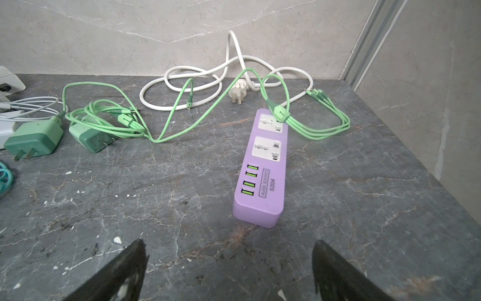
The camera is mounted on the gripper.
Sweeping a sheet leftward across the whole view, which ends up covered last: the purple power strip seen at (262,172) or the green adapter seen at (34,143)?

the green adapter

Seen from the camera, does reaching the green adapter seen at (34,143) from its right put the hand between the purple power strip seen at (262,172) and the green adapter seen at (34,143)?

yes

